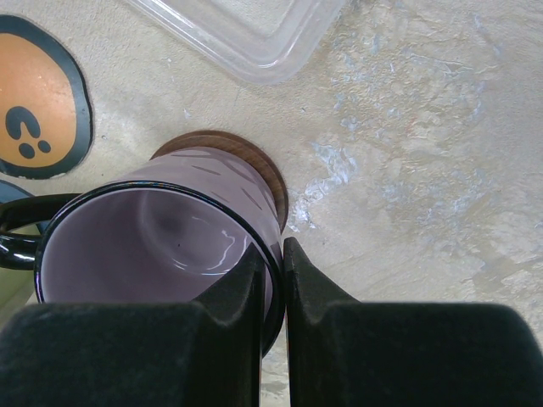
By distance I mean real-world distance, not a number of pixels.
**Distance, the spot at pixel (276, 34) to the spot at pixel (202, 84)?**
4.6 cm or so.

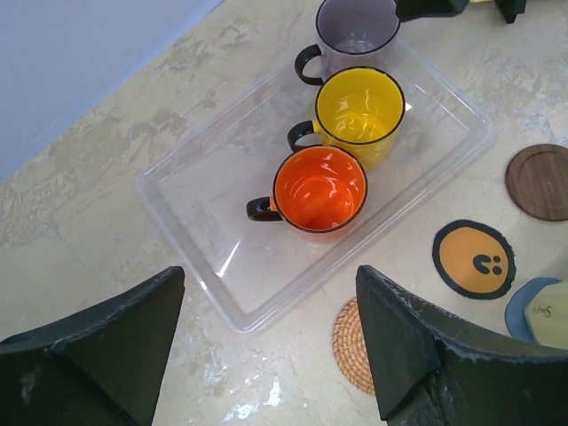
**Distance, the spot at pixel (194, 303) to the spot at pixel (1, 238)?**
29.0 cm or so.

